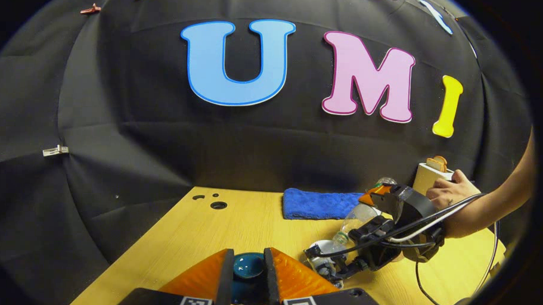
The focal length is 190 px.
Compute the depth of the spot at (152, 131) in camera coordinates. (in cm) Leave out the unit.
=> 54.0
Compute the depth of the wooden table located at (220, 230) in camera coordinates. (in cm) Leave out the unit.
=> 43.3
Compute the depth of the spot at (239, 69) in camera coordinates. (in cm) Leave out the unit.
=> 49.2
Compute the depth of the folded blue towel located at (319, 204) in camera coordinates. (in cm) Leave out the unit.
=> 57.6
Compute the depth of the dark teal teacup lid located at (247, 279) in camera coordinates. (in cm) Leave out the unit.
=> 9.6
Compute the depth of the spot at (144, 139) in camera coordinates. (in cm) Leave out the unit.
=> 54.5
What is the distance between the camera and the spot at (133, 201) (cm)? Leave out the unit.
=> 55.0
